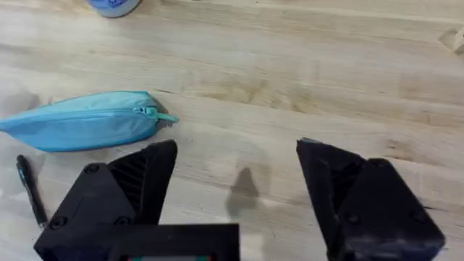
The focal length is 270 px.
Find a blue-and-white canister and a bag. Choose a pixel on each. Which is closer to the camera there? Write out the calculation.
Blue-and-white canister: at (114, 11), depth ≈ 49.5 cm
Bag: at (97, 120), depth ≈ 36.4 cm
Compare the depths: 36.4 < 49.5
Closer to the camera: bag
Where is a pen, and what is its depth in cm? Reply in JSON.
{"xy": [23, 166], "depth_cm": 44.5}
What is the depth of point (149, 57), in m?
0.476
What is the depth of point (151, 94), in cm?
45.4
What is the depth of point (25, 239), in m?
0.418
